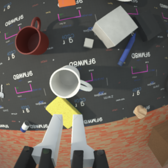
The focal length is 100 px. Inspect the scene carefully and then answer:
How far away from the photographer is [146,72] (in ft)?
1.088

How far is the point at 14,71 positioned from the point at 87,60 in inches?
9.94

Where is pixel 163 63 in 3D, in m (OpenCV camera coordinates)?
(0.316, -0.081, 0.326)

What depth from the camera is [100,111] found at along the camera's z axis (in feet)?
1.167

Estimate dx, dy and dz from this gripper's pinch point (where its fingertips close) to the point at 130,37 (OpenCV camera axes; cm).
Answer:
(17.4, -19.2, 19.1)

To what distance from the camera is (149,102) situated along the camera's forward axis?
0.361 metres

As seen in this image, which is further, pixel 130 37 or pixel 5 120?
pixel 5 120

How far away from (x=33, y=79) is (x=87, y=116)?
226 mm

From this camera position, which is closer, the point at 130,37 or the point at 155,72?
the point at 130,37

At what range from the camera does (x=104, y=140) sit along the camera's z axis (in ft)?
4.448

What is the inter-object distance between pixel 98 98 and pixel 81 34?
212mm

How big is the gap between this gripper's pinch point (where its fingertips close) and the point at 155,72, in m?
0.377

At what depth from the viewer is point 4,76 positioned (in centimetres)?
30.7

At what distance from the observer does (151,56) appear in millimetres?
318

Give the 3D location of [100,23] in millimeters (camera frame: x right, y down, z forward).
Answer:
(44, -147, 224)

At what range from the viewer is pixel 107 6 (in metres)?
0.272

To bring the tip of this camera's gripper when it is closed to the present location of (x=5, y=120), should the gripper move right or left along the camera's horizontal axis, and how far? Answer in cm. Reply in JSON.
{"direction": "left", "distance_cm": 32.8}

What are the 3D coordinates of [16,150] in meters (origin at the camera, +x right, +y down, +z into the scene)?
(-1.250, 1.293, 1.389)

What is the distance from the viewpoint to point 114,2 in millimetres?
269

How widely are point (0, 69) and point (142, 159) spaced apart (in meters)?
2.657

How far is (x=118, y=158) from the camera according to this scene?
1501 mm

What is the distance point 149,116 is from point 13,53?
1.711 meters

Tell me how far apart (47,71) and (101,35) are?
19.7 cm
